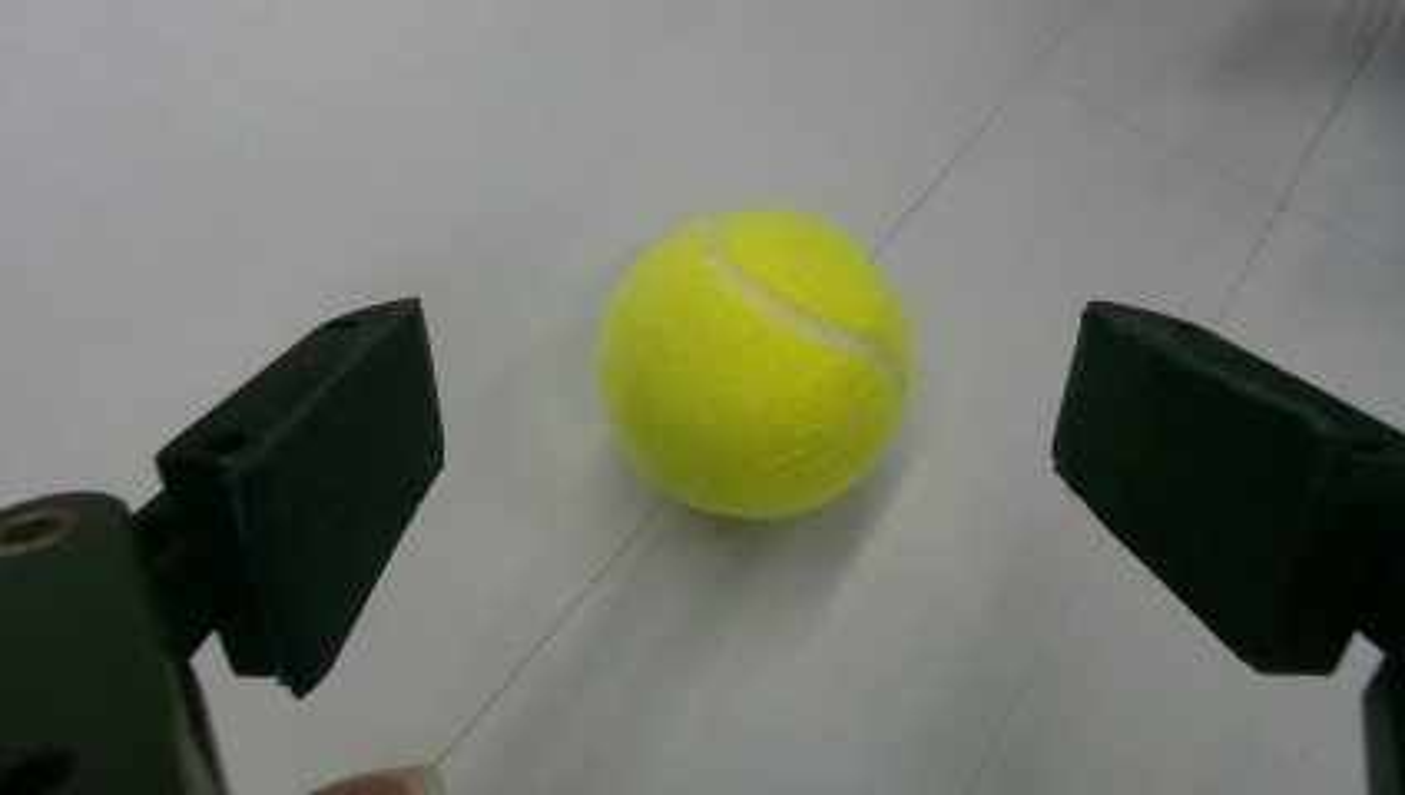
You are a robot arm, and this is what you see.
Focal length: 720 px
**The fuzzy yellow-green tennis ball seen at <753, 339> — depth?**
5.0 inches

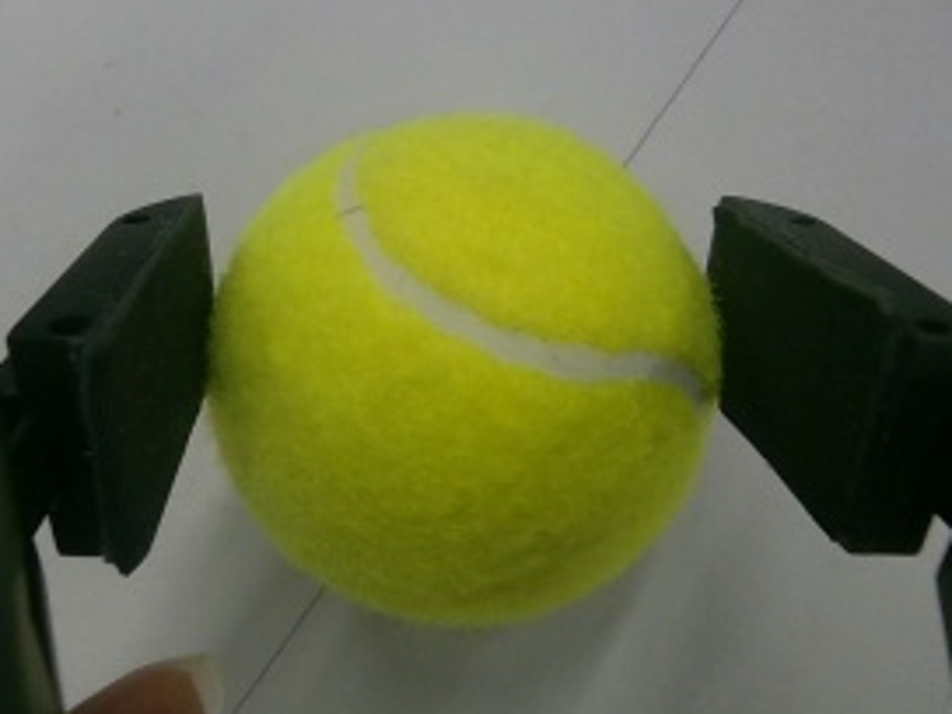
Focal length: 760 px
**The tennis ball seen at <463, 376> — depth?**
2.5 inches

